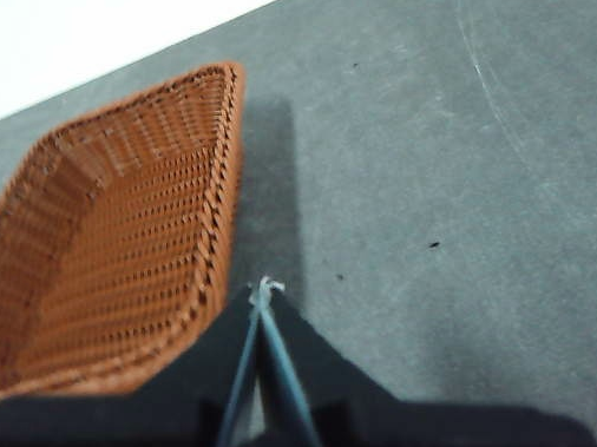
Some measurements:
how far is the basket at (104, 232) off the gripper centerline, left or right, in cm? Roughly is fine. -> left 12
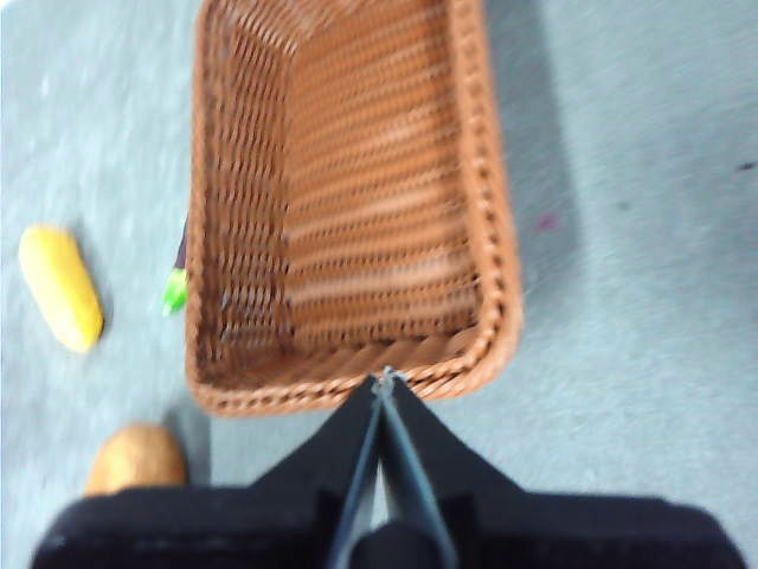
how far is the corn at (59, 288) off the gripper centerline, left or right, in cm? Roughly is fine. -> left 26
